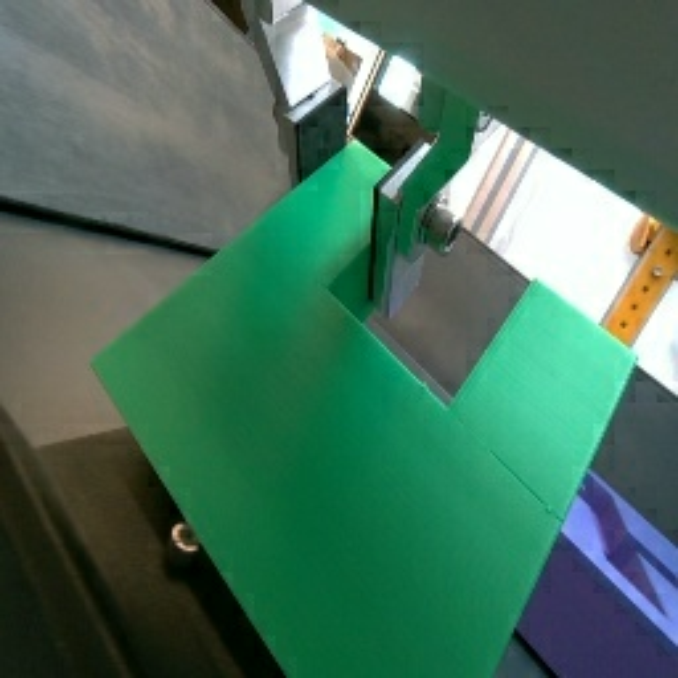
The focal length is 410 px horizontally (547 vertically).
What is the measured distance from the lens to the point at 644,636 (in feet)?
0.660

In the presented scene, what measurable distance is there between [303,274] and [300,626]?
67 mm

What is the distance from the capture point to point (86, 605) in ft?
0.250

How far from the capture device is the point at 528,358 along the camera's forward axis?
10.7cm

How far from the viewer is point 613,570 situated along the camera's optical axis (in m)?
0.219

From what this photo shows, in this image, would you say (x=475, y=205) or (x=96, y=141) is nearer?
(x=96, y=141)

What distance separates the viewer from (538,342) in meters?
0.109

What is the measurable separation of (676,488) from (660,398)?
7.2cm

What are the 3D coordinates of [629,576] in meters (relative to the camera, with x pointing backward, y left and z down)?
(-0.275, -0.200, 0.120)

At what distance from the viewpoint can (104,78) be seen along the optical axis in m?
0.295

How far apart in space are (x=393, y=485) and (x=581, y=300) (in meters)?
0.590

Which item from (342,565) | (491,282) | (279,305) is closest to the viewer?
(342,565)

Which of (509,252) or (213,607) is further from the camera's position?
(509,252)

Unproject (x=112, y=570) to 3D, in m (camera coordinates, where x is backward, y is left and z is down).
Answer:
(-0.118, 0.063, 0.050)

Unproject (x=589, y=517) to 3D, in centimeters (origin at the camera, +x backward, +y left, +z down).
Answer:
(-27.2, -17.1, 8.9)

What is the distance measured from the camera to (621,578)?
0.711ft

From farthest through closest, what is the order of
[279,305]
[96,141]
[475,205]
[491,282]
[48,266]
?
[475,205]
[491,282]
[96,141]
[48,266]
[279,305]

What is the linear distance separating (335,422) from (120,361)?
0.183 ft

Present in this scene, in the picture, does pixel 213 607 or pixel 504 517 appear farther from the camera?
pixel 213 607

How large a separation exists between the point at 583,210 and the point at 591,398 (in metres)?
0.584

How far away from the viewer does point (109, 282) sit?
245mm

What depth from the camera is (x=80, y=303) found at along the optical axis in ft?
0.697

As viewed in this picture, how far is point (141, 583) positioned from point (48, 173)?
0.710 ft
